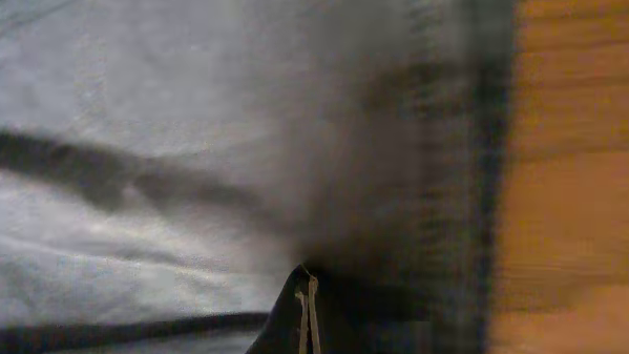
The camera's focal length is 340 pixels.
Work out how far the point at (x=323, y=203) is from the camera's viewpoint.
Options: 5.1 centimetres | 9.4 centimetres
9.4 centimetres

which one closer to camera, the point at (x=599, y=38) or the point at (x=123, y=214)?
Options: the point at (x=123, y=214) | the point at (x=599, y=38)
the point at (x=599, y=38)

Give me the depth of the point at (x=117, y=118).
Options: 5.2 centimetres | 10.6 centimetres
10.6 centimetres

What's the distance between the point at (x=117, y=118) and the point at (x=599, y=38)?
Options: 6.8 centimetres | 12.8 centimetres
12.8 centimetres

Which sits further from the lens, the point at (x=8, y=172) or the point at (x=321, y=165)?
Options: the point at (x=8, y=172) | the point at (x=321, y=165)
the point at (x=8, y=172)

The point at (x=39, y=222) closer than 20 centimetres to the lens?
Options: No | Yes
Yes

